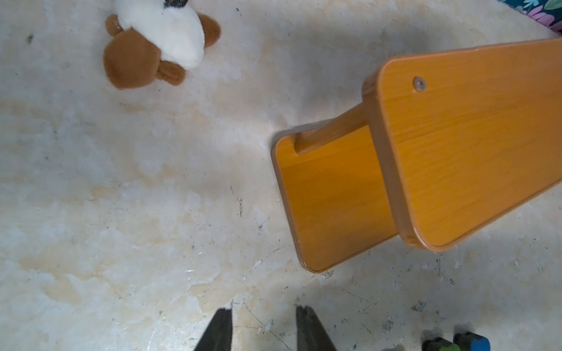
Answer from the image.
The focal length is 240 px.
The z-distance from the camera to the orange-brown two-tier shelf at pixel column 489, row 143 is 0.15 m.
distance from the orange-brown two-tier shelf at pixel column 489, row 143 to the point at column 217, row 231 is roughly 0.21 m
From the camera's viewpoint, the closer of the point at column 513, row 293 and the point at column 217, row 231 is the point at column 217, row 231.
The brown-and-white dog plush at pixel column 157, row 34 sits 0.19 m from the camera.
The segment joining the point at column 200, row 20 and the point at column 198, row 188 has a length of 0.15 m.
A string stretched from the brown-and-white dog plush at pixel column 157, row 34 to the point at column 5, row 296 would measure 0.21 m.
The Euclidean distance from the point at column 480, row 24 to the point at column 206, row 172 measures 0.53 m.
